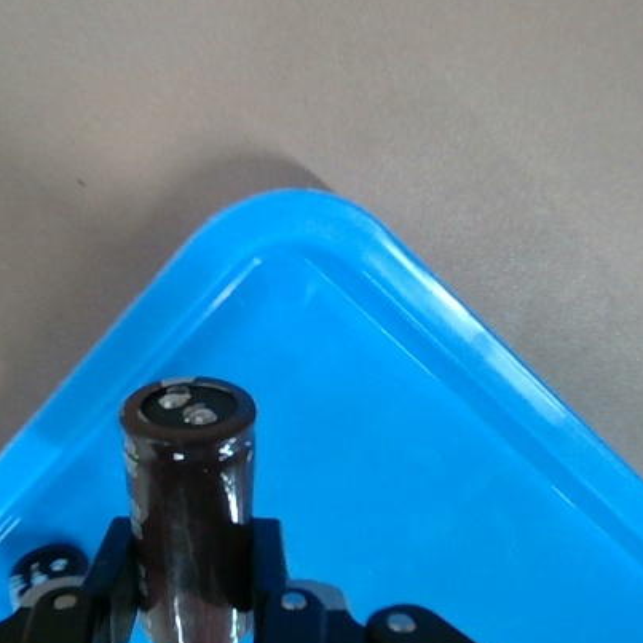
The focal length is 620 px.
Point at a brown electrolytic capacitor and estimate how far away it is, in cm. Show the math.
Location: (190, 450)
Edges: (131, 518), (249, 518)
Apparent size = 249 - 131 = 118 px
Actual size ≈ 2.6 cm
Depth = focal length · actual size / apparent size = 620 · 2.6 / 118 = 13.7 cm
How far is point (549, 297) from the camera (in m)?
0.206
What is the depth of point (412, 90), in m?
0.182
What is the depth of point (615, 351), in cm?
21.3
